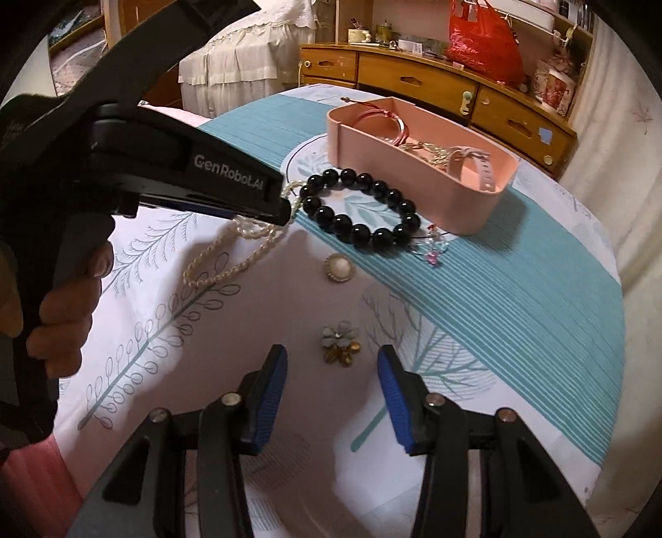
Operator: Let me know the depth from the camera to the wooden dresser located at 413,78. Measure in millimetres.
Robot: It's 644 millimetres away.
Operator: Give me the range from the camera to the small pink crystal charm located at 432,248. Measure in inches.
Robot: The small pink crystal charm located at 432,248 sits about 6.9 inches away.
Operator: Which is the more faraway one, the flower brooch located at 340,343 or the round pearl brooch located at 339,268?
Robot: It would be the round pearl brooch.
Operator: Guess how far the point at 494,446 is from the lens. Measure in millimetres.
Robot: 58 millimetres.
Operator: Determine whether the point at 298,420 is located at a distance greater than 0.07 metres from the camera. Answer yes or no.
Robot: Yes.
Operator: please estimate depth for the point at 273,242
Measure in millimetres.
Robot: The point at 273,242 sits about 175 millimetres away.
